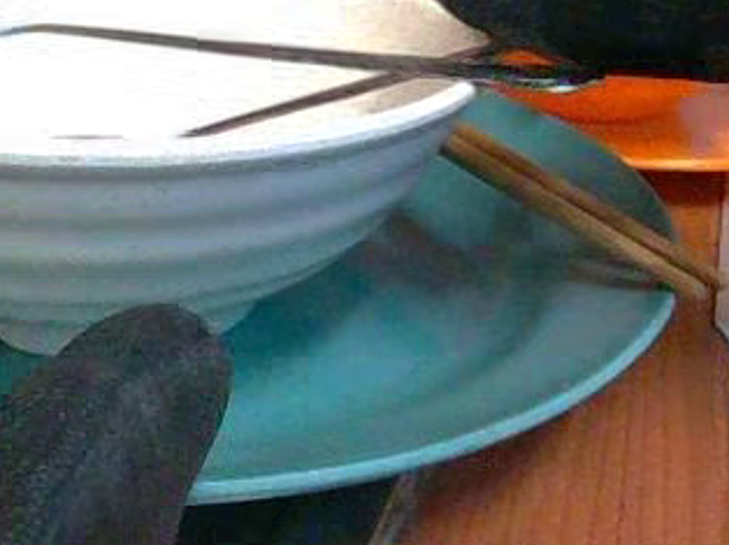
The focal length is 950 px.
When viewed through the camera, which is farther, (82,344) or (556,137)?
(556,137)

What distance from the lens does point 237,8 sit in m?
0.256

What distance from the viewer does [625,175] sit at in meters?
0.238

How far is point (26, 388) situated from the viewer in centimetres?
7.7

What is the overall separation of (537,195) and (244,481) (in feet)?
0.371

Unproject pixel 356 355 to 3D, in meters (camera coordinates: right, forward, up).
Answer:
(-0.002, 0.203, -0.018)

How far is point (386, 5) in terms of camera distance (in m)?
0.236

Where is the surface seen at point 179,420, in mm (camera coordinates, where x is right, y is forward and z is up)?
(-17, 87, -14)

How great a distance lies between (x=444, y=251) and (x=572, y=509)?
81 mm

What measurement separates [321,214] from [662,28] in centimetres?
6.7

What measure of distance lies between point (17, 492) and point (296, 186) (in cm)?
8.3

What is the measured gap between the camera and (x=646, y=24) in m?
0.160

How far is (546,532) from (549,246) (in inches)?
2.96

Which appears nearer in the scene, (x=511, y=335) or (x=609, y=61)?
(x=609, y=61)

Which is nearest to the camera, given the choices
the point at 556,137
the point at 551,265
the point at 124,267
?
the point at 124,267

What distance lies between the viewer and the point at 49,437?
70 millimetres

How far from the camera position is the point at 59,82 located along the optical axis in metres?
0.251

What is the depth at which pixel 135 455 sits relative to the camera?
7.6cm

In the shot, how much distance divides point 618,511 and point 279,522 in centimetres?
6.7

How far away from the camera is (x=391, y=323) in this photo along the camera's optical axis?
214 millimetres

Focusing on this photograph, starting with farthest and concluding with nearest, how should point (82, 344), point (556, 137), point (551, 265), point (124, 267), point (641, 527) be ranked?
point (556, 137) → point (551, 265) → point (641, 527) → point (124, 267) → point (82, 344)

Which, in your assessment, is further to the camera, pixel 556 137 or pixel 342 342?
pixel 556 137

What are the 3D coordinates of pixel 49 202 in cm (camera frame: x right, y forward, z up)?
(-4.2, 12.9, 0.9)
